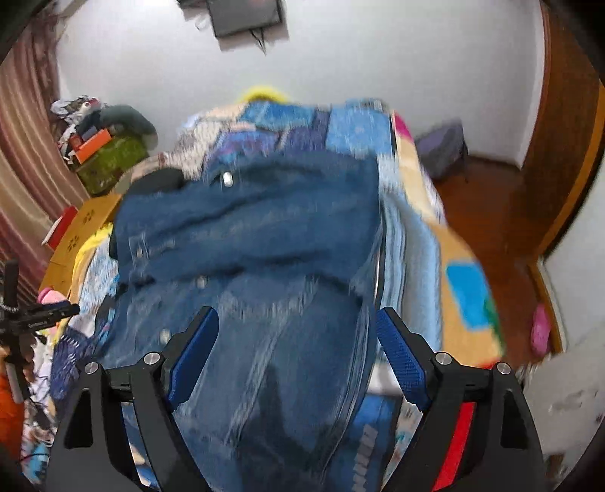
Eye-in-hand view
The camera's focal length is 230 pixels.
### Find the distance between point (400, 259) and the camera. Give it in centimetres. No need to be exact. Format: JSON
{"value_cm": 27}

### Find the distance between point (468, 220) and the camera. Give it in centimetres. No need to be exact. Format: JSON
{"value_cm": 104}

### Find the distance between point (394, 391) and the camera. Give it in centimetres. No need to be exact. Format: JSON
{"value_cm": 17}

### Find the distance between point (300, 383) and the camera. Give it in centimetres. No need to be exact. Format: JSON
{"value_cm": 16}

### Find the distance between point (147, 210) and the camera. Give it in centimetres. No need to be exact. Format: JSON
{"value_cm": 39}

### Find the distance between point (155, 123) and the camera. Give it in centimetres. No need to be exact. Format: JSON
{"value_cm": 133}

